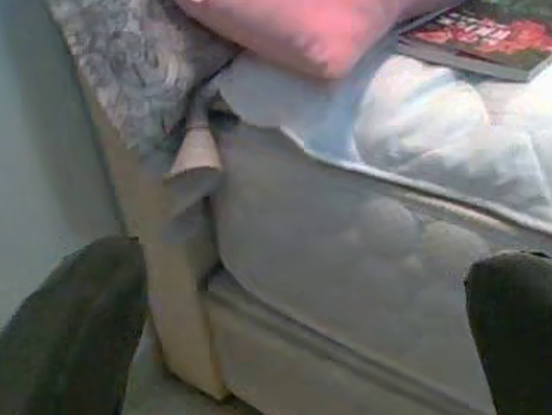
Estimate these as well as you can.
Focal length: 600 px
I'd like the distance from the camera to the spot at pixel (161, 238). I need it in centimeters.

78.7 cm

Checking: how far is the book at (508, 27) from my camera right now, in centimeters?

60.4 cm

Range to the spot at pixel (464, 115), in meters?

0.532 m

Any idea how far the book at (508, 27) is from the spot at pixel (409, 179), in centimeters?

19.5 cm

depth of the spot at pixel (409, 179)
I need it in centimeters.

55.2 cm

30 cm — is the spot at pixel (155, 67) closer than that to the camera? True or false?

false

